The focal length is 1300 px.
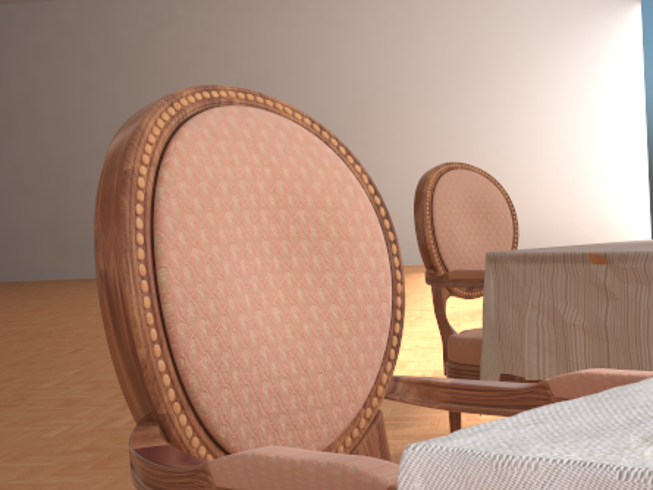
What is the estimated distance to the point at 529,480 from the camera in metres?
0.61

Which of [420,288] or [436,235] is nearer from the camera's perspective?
[436,235]

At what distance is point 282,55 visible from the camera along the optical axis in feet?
59.9

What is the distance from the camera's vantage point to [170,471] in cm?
101

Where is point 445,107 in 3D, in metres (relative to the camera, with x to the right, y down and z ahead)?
(1.65, -1.90, 17.97)

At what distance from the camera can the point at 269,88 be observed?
18.3 meters

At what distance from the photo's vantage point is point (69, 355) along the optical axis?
792cm

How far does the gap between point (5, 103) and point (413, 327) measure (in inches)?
461

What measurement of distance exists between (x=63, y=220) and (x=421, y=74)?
5535 millimetres

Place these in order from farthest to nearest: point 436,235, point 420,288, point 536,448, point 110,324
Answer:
1. point 420,288
2. point 436,235
3. point 110,324
4. point 536,448

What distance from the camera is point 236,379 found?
3.95ft

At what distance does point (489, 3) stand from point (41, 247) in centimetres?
724

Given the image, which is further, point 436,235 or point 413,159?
point 413,159

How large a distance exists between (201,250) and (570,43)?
56.1 feet

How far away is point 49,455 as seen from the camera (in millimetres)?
4531

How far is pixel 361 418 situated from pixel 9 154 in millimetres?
18130

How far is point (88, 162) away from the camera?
18672mm

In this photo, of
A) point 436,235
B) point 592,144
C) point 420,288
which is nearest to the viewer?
point 436,235

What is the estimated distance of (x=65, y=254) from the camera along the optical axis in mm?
18770

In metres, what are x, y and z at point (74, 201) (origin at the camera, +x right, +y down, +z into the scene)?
(-3.62, -0.62, 18.72)

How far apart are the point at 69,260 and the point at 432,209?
50.8 feet

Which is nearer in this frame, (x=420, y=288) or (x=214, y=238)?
(x=214, y=238)

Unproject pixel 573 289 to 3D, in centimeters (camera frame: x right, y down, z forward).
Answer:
(58, 10, 304)
